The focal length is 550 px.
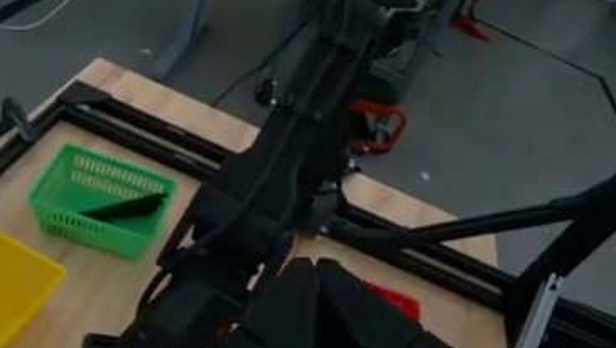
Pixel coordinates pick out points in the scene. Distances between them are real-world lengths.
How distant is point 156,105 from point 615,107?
14.458ft

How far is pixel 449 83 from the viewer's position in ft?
11.872

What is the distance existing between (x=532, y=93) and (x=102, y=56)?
117.58 inches

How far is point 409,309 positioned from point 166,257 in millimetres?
396

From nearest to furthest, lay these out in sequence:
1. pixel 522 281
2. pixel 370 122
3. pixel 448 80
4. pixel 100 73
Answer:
pixel 522 281, pixel 100 73, pixel 370 122, pixel 448 80

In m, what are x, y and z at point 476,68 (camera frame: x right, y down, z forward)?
(1.191, -0.746, 4.005)

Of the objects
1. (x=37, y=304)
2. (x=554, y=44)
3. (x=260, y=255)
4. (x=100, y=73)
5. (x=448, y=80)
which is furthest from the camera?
(x=554, y=44)

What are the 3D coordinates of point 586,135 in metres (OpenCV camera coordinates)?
(1.868, -0.251, 3.812)

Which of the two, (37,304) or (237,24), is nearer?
(37,304)

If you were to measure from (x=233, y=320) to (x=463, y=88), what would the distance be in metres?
3.468

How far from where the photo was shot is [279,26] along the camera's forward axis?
326.5cm

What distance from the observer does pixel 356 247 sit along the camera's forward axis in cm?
81.8

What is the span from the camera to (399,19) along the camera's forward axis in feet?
1.563

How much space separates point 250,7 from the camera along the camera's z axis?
3.336m

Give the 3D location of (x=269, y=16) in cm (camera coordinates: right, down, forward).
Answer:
(-24.1, -94.7, 332.0)

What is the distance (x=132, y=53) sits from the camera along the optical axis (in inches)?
100.70

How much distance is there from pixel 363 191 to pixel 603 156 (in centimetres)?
329.6

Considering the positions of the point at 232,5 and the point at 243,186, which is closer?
the point at 243,186

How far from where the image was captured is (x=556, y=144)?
3530 millimetres

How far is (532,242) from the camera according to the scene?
2.592 meters

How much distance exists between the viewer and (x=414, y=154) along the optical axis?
2794 millimetres

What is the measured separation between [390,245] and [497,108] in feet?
9.994
